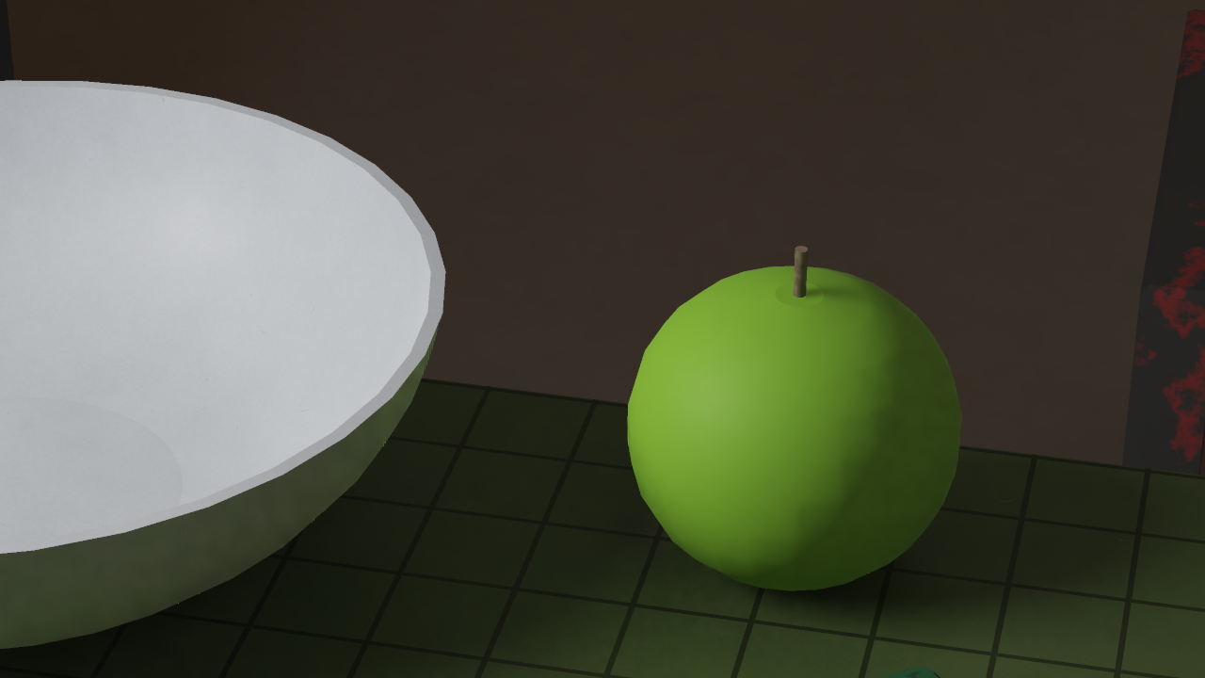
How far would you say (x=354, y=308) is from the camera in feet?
2.291

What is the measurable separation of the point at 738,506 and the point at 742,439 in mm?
13

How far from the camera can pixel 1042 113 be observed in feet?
8.506

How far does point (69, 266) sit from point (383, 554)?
115mm

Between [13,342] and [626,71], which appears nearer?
[13,342]

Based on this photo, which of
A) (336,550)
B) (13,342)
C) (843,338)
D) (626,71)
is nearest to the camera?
(843,338)

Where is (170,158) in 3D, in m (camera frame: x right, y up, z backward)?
(-0.096, 0.040, -0.733)

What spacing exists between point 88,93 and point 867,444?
0.211m

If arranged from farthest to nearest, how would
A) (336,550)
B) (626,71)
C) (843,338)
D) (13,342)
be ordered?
(626,71) → (13,342) → (336,550) → (843,338)

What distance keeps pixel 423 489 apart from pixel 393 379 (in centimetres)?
6.7

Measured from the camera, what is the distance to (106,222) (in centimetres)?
73.5

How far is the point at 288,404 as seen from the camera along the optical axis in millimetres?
696

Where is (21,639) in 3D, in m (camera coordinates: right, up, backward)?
(-0.108, -0.056, -0.607)

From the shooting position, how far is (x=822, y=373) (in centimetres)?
62.6

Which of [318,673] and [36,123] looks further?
[36,123]

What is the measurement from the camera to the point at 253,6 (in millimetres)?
2753

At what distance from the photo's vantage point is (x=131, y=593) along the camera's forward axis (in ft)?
1.968

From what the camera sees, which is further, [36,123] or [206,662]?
[36,123]

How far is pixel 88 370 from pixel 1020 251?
1735 mm

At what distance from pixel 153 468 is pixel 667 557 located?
11.1 centimetres

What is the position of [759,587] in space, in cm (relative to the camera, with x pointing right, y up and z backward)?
(3.1, -4.9, -65.1)

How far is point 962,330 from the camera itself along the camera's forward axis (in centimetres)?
230.6

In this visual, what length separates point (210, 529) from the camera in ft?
1.955
